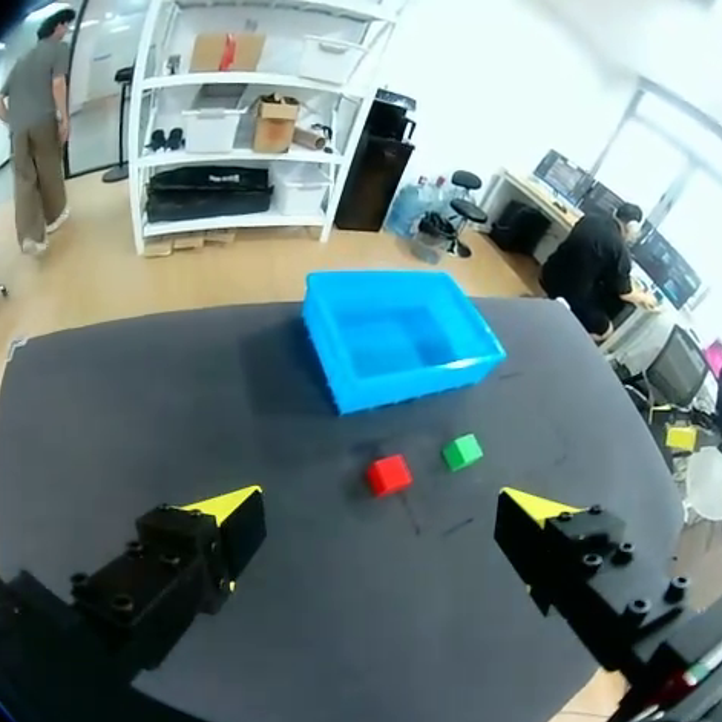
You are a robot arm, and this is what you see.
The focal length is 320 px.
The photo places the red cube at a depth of 300 mm.
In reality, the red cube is 41 mm wide.
